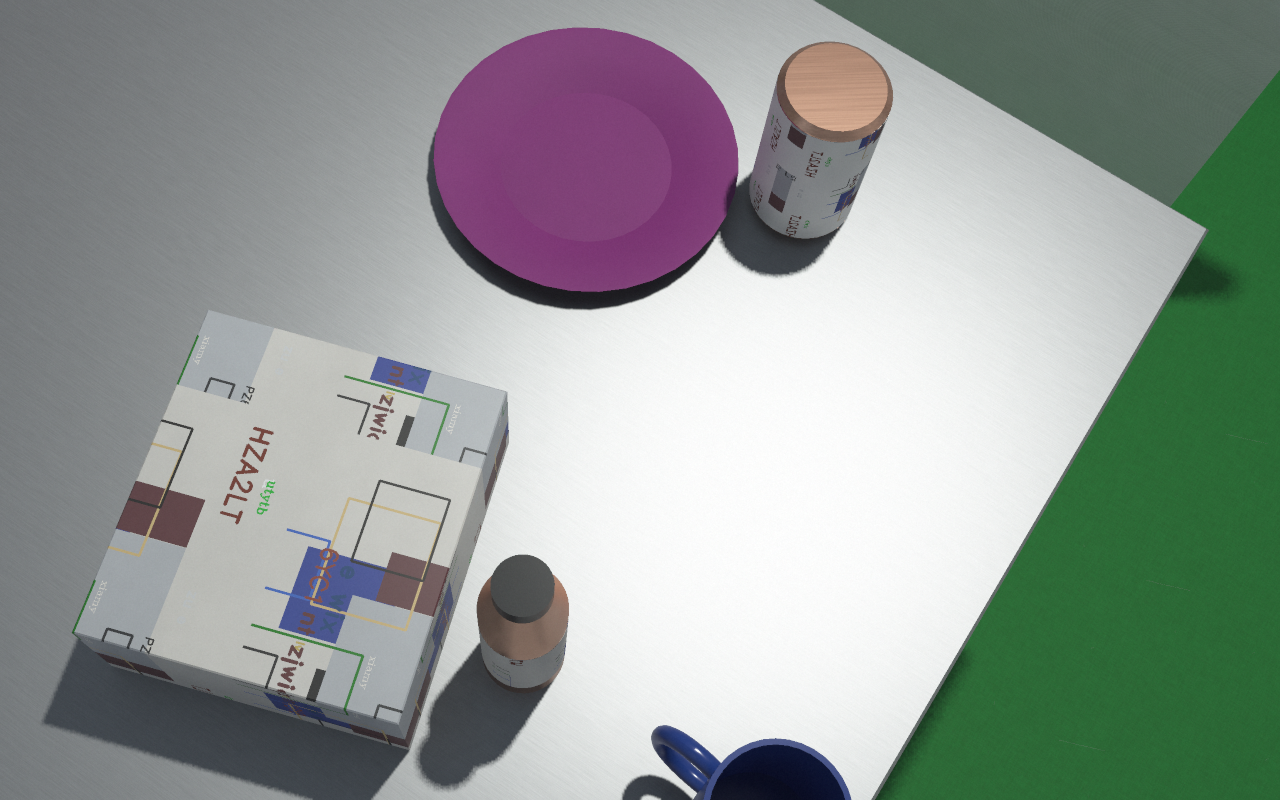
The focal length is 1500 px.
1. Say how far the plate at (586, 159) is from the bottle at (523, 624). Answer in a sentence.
It's about 35.0cm.
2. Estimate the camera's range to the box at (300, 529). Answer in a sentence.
The depth is 76.7cm.
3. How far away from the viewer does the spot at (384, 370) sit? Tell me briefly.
Roughly 80.3cm.
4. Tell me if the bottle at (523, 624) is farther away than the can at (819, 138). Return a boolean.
False
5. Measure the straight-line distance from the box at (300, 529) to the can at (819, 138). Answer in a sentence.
They're about 35.0cm apart.
